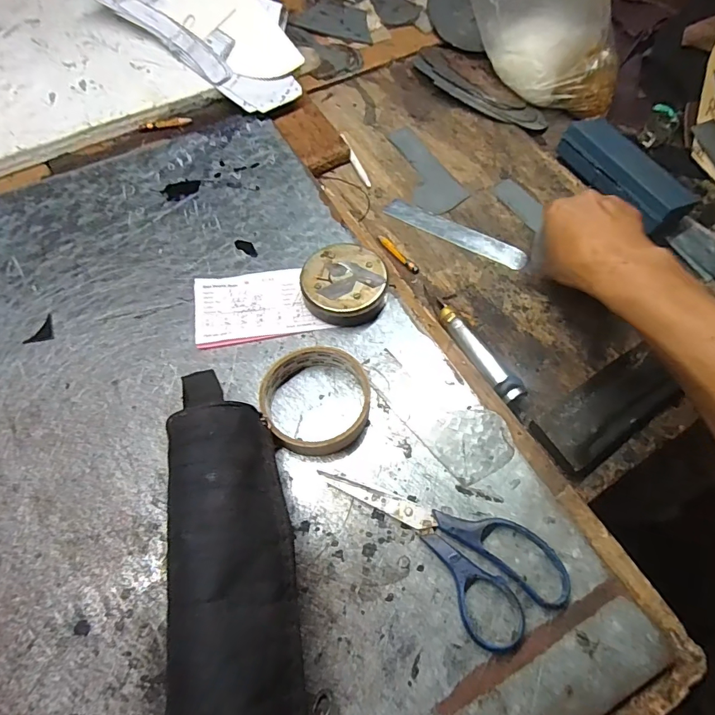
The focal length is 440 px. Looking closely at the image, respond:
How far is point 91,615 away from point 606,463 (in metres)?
0.398

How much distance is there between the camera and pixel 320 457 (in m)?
0.334

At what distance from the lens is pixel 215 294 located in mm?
404

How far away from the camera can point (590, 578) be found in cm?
28.4

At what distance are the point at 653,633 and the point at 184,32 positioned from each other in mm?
721

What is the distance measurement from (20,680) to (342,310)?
328 millimetres

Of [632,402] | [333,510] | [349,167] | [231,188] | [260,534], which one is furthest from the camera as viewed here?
[349,167]

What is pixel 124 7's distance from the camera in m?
0.535

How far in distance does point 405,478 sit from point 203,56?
0.526 m

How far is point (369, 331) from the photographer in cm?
39.0

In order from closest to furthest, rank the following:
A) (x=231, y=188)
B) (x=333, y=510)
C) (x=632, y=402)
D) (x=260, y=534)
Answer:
(x=260, y=534) < (x=333, y=510) < (x=632, y=402) < (x=231, y=188)

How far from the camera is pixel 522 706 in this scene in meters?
0.254

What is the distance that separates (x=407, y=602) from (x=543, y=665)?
3.49 inches

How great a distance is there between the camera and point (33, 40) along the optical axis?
544mm

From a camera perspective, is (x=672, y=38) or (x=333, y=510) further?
(x=672, y=38)

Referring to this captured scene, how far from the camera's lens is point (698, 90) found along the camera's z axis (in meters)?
0.565

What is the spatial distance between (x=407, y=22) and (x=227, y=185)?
393 millimetres

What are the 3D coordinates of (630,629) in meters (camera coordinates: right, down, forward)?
(0.170, 0.170, 0.268)

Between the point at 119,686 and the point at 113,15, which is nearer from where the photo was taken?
the point at 119,686

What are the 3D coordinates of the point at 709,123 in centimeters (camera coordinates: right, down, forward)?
(43.3, -28.6, 55.3)

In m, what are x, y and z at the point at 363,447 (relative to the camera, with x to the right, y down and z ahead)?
(0.004, 0.070, 0.339)

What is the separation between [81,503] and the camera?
0.318 meters
